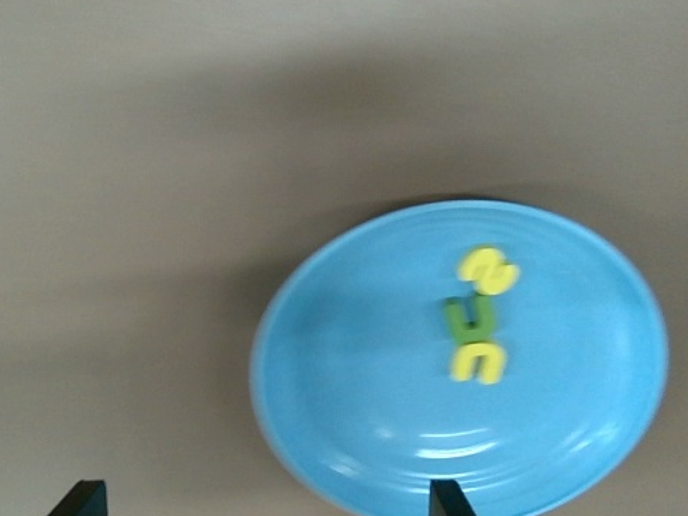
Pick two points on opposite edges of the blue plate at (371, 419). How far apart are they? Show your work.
Physical span: about 19.4 cm
Edges: (251, 373), (668, 356)
Span in the image = sqrt((668 - 251)^2 + (373 - 356)^2) = 417 px
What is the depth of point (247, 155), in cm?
24.6
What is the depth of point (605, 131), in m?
0.232
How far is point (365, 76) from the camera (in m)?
0.228
